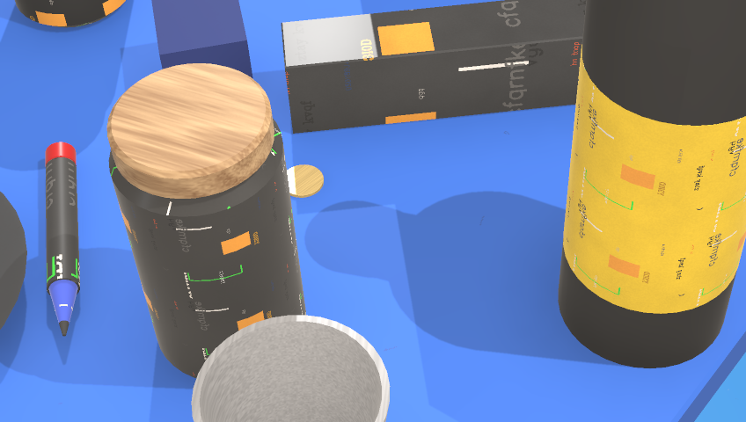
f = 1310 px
1. What's the depth of the marker located at column 62, row 230 in this frame? In inches, please. Tell me briefly.
Around 24.8 inches.
2. Looking at this photo, is the box located at column 432, row 62 farther from the camera than the jar located at column 205, row 206? Answer yes or no.
Yes
3. i need the depth for the coin located at column 304, row 180
In inches, please. Answer in a sentence.
Its depth is about 26.1 inches.
4. What's the range from the camera to the spot at column 552, row 278? In inches, please. Tell me briefly.
Maybe 24.2 inches.
5. Depth ordering question: the spot at column 202, row 33 in front of the spot at column 712, row 381 relative to the camera? Answer yes or no.
No
6. From where the camera is, is the spot at column 317, row 386 the more distant one compared to the spot at column 226, row 16? Answer yes or no.
No
7. Find the distance between the spot at column 739, row 277 and the camera. In inches, please. Answer in a sentence.
The depth is 24.1 inches.
8. From this vantage point, how far off is the spot at column 533, row 374? In inches, please. Answer in a sentence.
The camera is 22.8 inches from the spot at column 533, row 374.
